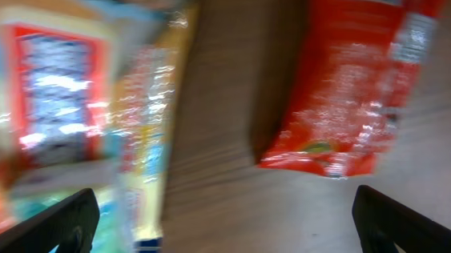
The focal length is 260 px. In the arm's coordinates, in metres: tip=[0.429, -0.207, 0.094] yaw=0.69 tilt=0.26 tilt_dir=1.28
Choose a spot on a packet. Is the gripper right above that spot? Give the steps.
Packet: pixel (376, 3)
Where the gripper would land: (195, 113)
Offset right in the image: about 0.110 m
Offset up in the image: about 0.075 m
Image right, in the arm's axes = (cos(yaw), sin(yaw)) = (cos(0.69), sin(0.69)) = (0.771, 0.637)
Image up, in the arm's axes = (-sin(yaw), cos(yaw)) = (-0.637, 0.771)
Move = offset right * image right + offset up * image up = 0.110 * (0.771, 0.637) + 0.075 * (-0.637, 0.771) = (0.037, 0.128) m
Target = tip + move = (0.429, -0.207) + (0.037, 0.128) = (0.466, -0.079) m
Distance to move = sqrt(0.037^2 + 0.128^2) = 0.133 m
Lined up (within 0.02 m)? 0.133 >= 0.02, so no
